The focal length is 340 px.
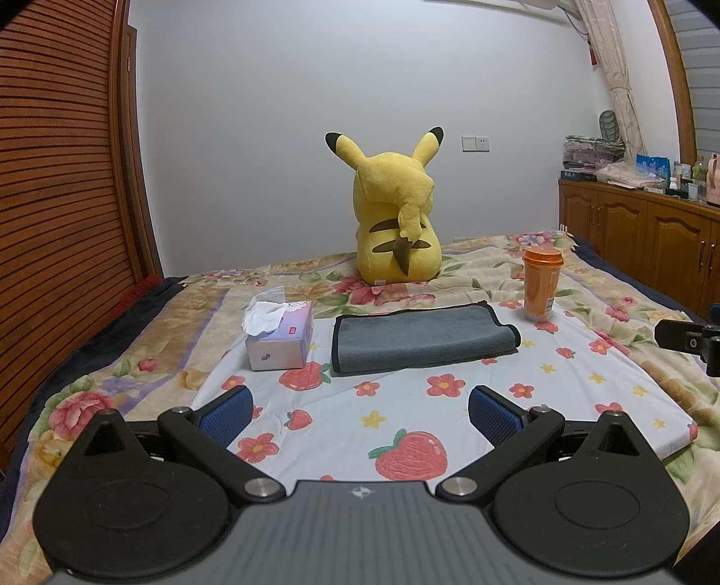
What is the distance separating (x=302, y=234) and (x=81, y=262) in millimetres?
1322

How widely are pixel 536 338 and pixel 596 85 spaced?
7.257 feet

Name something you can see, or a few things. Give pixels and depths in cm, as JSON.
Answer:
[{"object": "grey towel", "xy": [421, 335], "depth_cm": 55.2}, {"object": "yellow plush toy", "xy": [396, 225], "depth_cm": 84.1}, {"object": "white flowered cloth", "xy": [450, 405], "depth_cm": 40.2}, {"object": "tissue box", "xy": [281, 338], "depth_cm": 49.7}]

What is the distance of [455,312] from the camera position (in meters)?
0.639

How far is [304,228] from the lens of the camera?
5.938 feet

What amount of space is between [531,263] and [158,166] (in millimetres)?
1990

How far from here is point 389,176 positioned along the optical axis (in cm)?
77.6

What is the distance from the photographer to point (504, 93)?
1546 millimetres

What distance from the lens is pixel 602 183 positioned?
54.05 inches

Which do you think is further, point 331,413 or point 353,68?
point 353,68

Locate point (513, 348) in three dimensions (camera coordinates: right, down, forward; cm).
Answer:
(23.8, 5.8, 49.1)

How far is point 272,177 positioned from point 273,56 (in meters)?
0.733

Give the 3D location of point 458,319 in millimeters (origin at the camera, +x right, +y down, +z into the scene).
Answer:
(175, 16, 602)

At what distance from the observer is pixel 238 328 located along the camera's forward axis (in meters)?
0.706

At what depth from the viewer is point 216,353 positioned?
602 mm

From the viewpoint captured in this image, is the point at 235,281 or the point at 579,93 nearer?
the point at 235,281

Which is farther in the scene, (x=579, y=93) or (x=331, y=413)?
(x=579, y=93)

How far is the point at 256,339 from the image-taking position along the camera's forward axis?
0.496m
